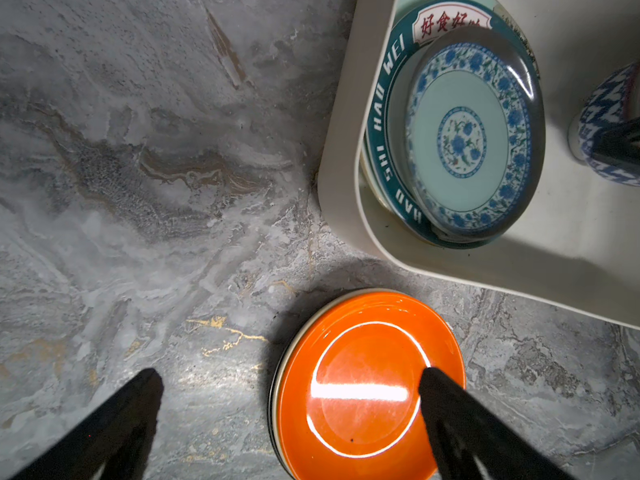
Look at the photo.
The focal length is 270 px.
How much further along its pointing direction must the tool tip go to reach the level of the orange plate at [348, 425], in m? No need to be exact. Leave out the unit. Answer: 0.06
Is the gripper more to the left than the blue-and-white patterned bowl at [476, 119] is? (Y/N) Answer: Y.
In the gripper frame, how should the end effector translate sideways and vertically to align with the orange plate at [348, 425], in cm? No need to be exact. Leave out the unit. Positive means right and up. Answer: 5, -14
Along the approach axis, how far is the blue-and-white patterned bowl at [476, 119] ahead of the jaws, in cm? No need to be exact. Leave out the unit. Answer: 18
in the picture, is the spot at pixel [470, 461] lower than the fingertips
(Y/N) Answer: Y.
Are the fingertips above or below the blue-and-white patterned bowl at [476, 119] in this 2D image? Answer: Below.
